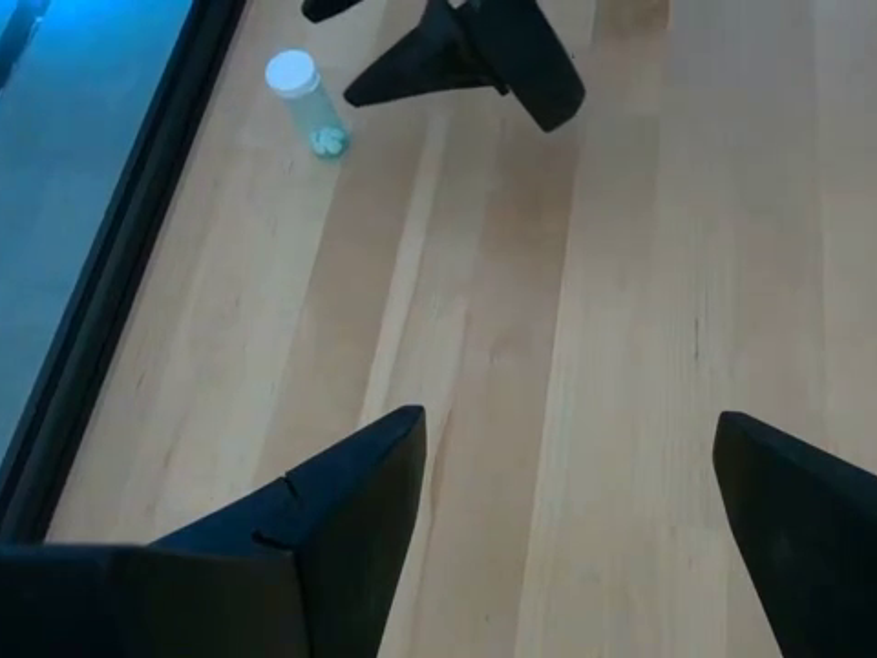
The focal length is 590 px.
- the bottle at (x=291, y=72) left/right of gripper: left
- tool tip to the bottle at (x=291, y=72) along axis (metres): 0.239
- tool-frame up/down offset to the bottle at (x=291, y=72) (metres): 0.080 up
